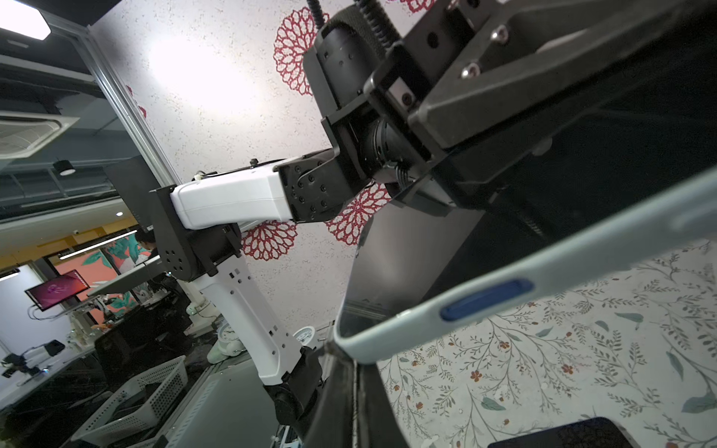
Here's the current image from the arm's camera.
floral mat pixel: (x=544, y=368)
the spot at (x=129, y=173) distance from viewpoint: 735 mm
